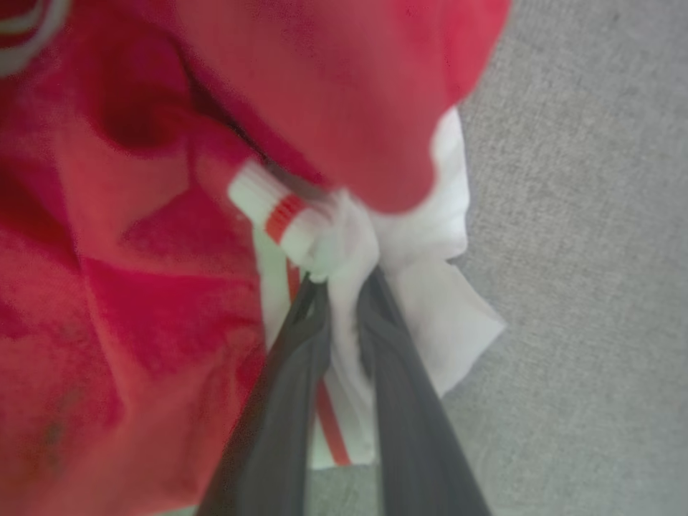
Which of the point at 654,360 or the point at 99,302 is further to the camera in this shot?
the point at 654,360

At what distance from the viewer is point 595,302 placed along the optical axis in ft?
0.34

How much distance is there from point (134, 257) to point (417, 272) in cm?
6.9

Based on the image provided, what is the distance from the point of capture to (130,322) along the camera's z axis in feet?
0.28

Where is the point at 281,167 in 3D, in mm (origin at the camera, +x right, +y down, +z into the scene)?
(-15, -22, 84)

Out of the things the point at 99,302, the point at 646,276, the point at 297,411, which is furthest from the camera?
the point at 646,276

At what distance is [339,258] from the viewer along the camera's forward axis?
0.09m

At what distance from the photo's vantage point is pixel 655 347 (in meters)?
0.11

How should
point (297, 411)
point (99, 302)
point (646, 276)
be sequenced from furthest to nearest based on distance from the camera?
point (646, 276), point (99, 302), point (297, 411)

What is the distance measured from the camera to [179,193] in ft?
0.27

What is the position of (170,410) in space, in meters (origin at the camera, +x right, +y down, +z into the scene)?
(-0.044, 0.039, 0.091)

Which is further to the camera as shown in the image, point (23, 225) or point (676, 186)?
point (676, 186)

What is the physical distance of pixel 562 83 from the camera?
9.0 cm

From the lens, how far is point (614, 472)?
116 millimetres

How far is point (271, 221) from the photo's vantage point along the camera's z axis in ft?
0.26

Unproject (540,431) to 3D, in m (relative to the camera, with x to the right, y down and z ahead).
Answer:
(0.061, 0.054, 0.107)

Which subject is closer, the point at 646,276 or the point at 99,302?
the point at 99,302

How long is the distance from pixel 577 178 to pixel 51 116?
0.13 meters

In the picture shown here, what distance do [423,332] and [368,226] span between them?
32 mm

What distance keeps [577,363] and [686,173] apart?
2.69 inches

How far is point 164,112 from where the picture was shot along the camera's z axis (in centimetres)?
7.7

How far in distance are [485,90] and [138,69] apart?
8.2cm

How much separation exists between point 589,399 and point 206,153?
0.13 metres
